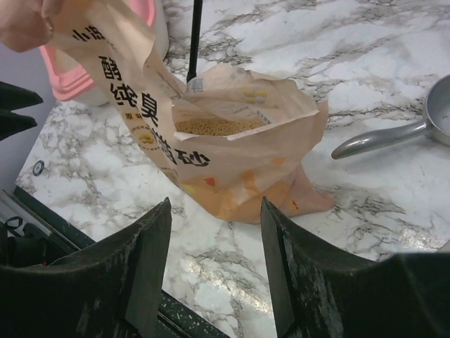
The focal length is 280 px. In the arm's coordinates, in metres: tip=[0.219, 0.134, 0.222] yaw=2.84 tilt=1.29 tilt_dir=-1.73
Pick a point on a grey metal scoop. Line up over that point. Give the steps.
Grey metal scoop: at (438, 101)
Where the gripper would land: (305, 247)
Gap right in the image ≈ 0.159 m
Gap up in the image ≈ 0.131 m
Image right, in the arm's axes = (cos(yaw), sin(yaw)) = (cos(2.84), sin(2.84)) = (-0.955, 0.297)
Image up, in the arm's axes = (-sin(yaw), cos(yaw)) = (-0.297, -0.955)
Move = gap right * image right + gap up * image up = 0.159 * (-0.955, 0.297) + 0.131 * (-0.297, -0.955) = (-0.191, -0.078) m
Target = tip + move = (0.219, 0.134) + (-0.191, -0.078) = (0.028, 0.056) m
Distance to move = sqrt((-0.191)^2 + (-0.078)^2) = 0.206 m
Lined up before moving (within 0.02 m)? 0.206 >= 0.02, so no
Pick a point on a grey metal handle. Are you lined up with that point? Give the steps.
Grey metal handle: at (374, 140)
Where the gripper would land: (305, 247)
Gap right in the image ≈ 0.092 m
Gap up in the image ≈ 0.095 m
Image right, in the arm's axes = (cos(yaw), sin(yaw)) = (cos(2.84), sin(2.84)) = (-0.955, 0.297)
Image up, in the arm's axes = (-sin(yaw), cos(yaw)) = (-0.297, -0.955)
Move = gap right * image right + gap up * image up = 0.092 * (-0.955, 0.297) + 0.095 * (-0.297, -0.955) = (-0.116, -0.063) m
Target = tip + move = (0.219, 0.134) + (-0.116, -0.063) = (0.103, 0.071) m
Distance to move = sqrt((-0.116)^2 + (-0.063)^2) = 0.132 m
Lined up (within 0.02 m)? 0.132 >= 0.02, so no
